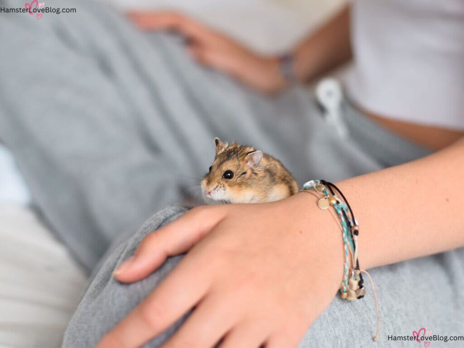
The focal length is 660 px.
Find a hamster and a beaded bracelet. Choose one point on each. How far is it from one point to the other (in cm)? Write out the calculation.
Hamster: at (246, 176), depth ≈ 37.8 cm
Beaded bracelet: at (349, 241), depth ≈ 35.9 cm
Gap across the image ≈ 6.6 cm
Depth gap = 37.8 − 35.9 = 1.9 cm
Straight-line distance = √(gap across the image² + depth gap²) = √(6.6² + 1.9²) = 6.9 cm
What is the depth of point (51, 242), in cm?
51.5
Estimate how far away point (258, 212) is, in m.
0.34
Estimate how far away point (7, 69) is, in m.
0.54
